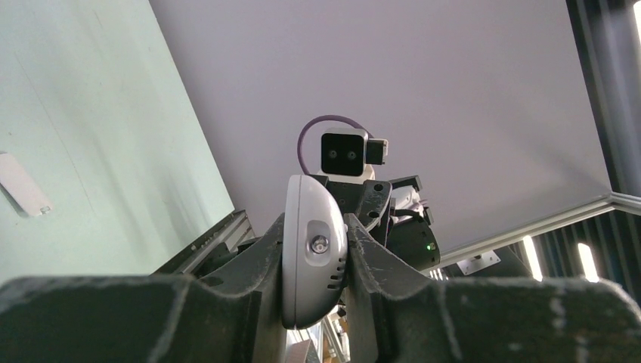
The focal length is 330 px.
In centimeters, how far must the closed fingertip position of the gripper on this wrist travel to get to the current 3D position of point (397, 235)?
20.1

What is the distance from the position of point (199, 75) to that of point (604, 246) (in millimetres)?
2944

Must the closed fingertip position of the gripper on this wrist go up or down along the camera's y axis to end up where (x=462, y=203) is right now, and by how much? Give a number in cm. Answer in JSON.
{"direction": "down", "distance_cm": 3.8}

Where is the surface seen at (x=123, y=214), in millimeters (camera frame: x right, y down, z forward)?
(-255, 41, 411)

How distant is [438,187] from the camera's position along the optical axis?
0.837m

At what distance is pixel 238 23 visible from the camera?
0.777 metres

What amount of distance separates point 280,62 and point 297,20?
0.106 metres

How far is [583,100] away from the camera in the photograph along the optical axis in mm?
796

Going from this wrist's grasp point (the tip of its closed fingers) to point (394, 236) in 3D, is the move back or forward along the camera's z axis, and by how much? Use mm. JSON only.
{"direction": "forward", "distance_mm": 182}

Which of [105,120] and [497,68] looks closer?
[105,120]

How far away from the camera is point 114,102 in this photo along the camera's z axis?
476 mm

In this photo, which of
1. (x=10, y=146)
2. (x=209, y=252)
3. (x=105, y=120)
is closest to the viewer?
(x=10, y=146)

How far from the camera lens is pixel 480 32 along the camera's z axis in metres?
0.772

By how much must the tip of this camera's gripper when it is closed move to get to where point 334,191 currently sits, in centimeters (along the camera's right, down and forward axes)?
(1.2, -1.0, 13.7)

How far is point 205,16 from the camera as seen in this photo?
776 millimetres

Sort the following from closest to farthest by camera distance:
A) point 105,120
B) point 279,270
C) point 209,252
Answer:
point 279,270 < point 105,120 < point 209,252

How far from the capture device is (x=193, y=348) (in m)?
0.041

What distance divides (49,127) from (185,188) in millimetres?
265

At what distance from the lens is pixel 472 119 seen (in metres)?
0.806

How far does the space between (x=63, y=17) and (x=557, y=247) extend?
134.21 inches

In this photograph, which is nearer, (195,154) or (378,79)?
(195,154)

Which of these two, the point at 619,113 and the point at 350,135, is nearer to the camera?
the point at 350,135

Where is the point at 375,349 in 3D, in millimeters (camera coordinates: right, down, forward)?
(10, 32, 62)

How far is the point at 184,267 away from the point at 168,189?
13.2 centimetres

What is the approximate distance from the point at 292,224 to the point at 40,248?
319 mm

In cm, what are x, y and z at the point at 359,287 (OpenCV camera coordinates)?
(0.9, 2.7, 8.3)

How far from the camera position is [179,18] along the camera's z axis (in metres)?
0.777
